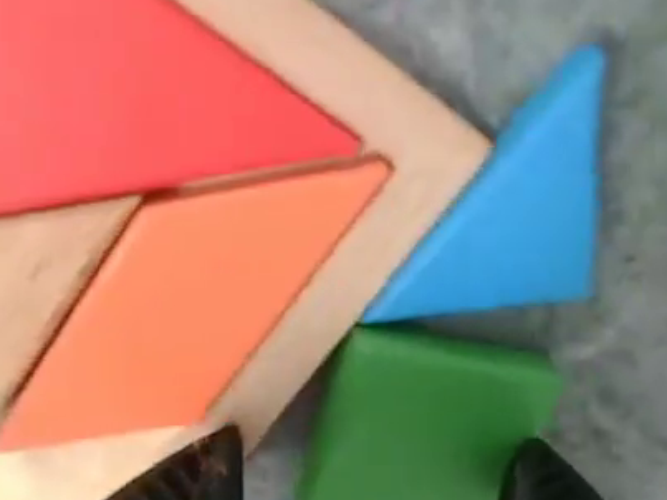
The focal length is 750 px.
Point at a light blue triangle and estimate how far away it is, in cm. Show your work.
Pixel: (508, 202)
Edges: (475, 178), (593, 266)
Span in pixels = √((593 - 475)² + (266 - 178)²) = 147 px
True span ≈ 2.2 cm
Distance from the camera = focal length × true span / span in pixels = 750 × 2.2 / 147 = 11.2 cm
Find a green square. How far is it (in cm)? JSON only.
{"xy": [426, 434], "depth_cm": 12.2}
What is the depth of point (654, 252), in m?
0.117
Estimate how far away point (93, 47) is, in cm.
9.4
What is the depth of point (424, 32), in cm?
10.3
